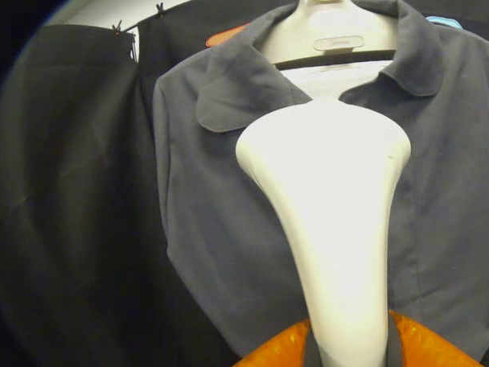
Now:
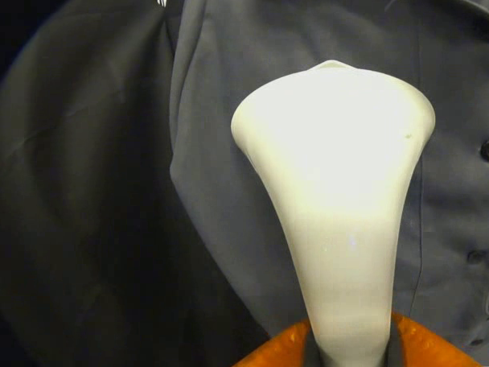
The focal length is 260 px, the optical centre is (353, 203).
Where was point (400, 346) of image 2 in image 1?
on the gripper
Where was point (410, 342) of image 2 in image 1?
on the gripper
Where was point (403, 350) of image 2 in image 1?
on the gripper
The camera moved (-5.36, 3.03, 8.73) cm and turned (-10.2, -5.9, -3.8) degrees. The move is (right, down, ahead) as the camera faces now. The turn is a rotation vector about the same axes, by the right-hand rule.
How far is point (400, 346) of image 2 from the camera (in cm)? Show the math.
Same point in image 1: it moves with the camera, so can't triangulate
Depth ≈ 10.0 cm
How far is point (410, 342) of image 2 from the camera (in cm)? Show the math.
Same point in image 1: it moves with the camera, so can't triangulate
Depth ≈ 10.3 cm
